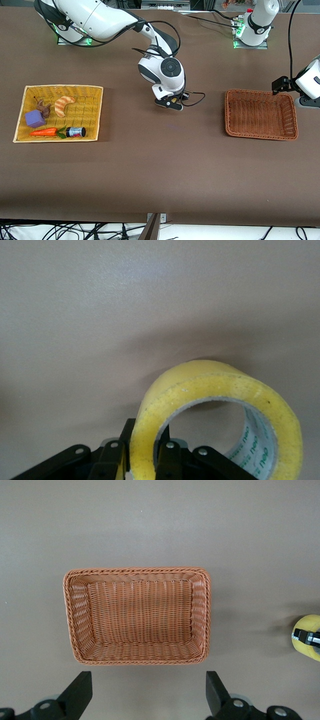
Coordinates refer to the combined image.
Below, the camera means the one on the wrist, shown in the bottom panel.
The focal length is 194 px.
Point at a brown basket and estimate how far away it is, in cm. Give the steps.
Pixel: (206, 615)
Edges: (67, 616), (210, 615)
Size in the image = √((210 − 67)² + (616 − 615)²) = 143 px
True size ≈ 34.2 cm
Distance = focal length × true size / size in the image = 194 × 34.2 / 143 = 46.4 cm
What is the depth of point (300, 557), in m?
0.493
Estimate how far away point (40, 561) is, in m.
0.491
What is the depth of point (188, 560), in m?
0.493
